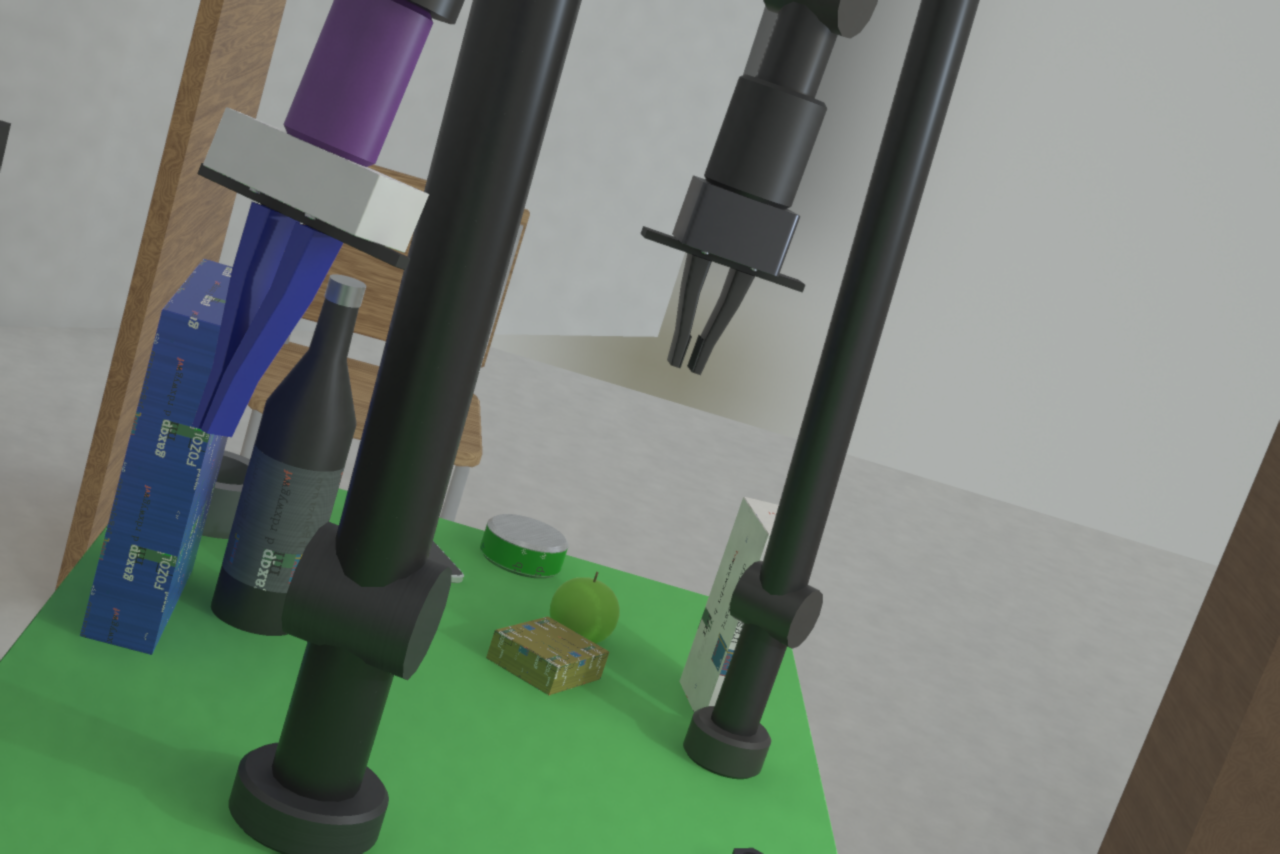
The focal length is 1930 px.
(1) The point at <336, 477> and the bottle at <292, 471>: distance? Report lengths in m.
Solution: Best guess: 0.04 meters.
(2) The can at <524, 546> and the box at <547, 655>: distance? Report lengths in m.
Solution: Best guess: 0.25 meters.
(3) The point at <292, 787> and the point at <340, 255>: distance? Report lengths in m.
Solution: Best guess: 2.58 meters.
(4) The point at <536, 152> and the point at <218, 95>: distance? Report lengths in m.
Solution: Best guess: 2.33 meters.
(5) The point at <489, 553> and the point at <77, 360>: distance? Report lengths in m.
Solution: Best guess: 3.15 meters.
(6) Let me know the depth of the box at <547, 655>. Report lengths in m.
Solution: Somewhere near 1.67 meters.
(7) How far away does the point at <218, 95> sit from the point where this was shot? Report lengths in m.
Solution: Around 3.36 meters.
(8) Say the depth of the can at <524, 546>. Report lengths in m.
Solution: I'd say 1.90 meters.
